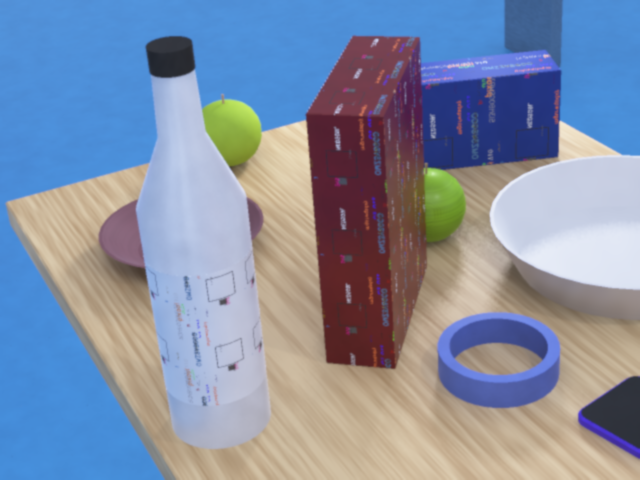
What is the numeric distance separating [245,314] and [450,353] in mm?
178

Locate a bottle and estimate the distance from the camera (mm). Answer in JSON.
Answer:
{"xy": [200, 267], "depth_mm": 801}

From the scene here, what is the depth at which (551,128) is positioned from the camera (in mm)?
1233

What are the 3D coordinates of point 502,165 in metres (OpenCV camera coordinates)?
(0.190, -0.078, 1.244)

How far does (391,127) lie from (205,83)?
2724 mm

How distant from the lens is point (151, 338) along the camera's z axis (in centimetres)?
101.1

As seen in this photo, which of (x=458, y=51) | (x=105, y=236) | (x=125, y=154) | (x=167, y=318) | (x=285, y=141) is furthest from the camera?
(x=458, y=51)

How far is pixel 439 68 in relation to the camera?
122.8cm

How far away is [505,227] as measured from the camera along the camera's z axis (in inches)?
42.36

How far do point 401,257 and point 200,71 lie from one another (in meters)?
2.766

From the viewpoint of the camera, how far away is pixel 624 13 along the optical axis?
380.1 centimetres

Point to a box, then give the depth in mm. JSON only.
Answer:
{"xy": [490, 110], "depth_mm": 1215}

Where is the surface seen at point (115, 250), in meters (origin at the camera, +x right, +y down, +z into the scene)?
(-0.191, 0.010, 1.111)

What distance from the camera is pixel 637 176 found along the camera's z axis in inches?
44.85

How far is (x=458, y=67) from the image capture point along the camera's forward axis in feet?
4.024

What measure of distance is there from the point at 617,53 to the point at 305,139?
2397 mm

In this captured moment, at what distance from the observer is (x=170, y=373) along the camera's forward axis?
860 millimetres

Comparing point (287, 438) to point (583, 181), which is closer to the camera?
point (287, 438)

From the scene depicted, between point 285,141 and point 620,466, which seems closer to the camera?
point 620,466
